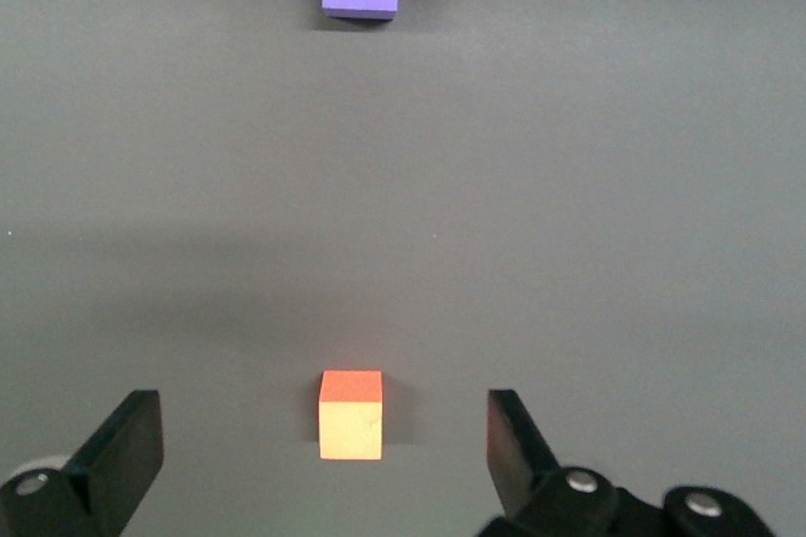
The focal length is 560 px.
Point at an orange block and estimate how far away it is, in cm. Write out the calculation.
Position in the image: (351, 394)
Edges: (350, 371), (350, 458)
Span in pixels = 458 - 371 = 87 px
Real span ≈ 8.4 cm
Distance from the camera = focal length × real span / span in pixels = 560 × 8.4 / 87 = 54.1 cm
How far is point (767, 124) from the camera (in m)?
0.519
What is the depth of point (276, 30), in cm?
51.6
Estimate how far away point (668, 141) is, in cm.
52.5
